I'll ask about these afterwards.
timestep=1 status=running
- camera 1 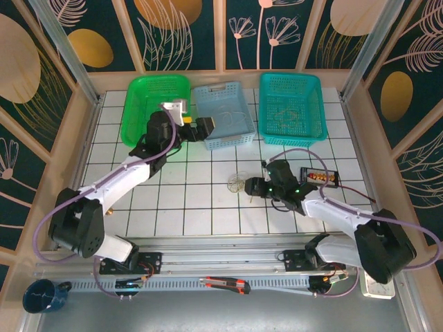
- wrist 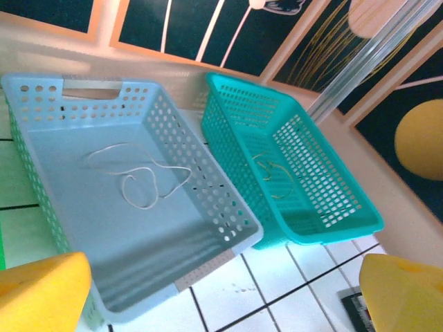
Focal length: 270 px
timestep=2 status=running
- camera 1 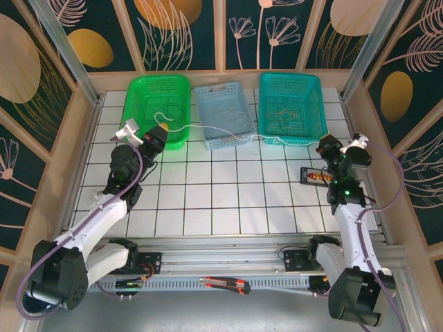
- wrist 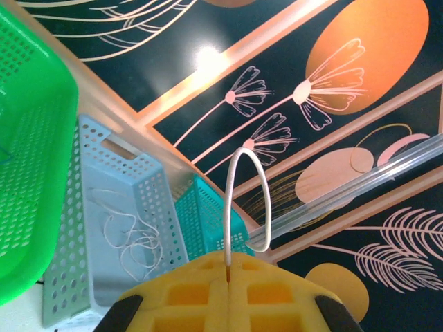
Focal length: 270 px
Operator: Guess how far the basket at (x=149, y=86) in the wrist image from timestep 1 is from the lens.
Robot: 42.9 centimetres, roughly.
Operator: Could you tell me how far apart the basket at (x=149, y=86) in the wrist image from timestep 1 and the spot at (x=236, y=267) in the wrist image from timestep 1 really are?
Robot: About 30.5 centimetres apart.
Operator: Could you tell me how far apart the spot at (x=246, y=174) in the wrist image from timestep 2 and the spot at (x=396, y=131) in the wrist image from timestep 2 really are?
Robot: I get 43.6 centimetres.
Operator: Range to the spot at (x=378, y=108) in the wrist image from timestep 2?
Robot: It's about 67.6 centimetres away.
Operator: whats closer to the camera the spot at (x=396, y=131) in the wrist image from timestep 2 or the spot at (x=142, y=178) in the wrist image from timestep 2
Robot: That's the spot at (x=142, y=178) in the wrist image from timestep 2.
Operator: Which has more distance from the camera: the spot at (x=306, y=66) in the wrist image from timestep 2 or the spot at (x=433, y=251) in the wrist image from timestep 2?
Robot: The spot at (x=433, y=251) in the wrist image from timestep 2 is farther.
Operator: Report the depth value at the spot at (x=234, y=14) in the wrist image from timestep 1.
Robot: That's 45.2 centimetres.
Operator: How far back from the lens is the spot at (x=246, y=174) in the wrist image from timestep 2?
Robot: The camera is 73.9 centimetres from the spot at (x=246, y=174) in the wrist image from timestep 2.
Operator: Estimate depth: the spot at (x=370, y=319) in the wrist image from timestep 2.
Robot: Approximately 70.0 centimetres.
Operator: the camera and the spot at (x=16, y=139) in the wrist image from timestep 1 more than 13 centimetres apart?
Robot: yes
